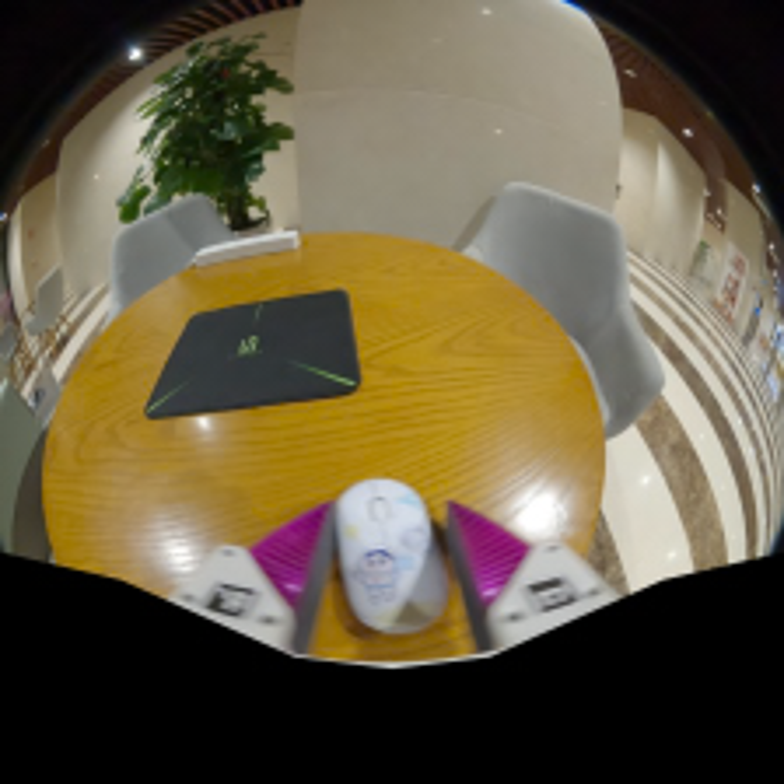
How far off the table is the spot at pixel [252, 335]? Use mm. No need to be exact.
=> 0mm
